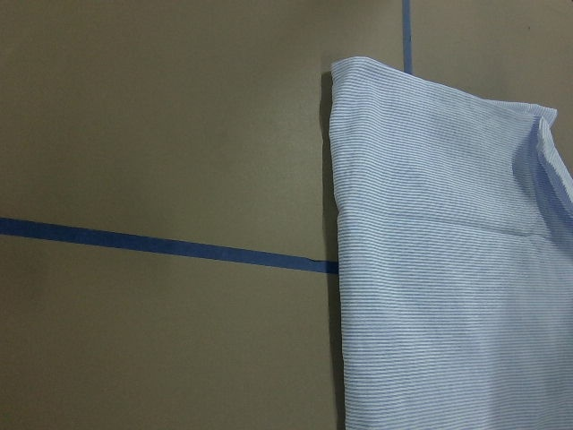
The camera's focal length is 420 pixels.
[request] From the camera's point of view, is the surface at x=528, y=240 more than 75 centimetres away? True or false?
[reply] False.
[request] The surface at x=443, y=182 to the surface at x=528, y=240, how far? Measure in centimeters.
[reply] Estimated: 11.4 centimetres.
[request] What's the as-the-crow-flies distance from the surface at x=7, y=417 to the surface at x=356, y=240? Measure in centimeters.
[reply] Approximately 24.1 centimetres.
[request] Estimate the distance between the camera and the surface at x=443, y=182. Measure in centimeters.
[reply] Depth: 36.7 centimetres.
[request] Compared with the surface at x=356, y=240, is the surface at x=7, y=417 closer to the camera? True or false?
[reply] True.
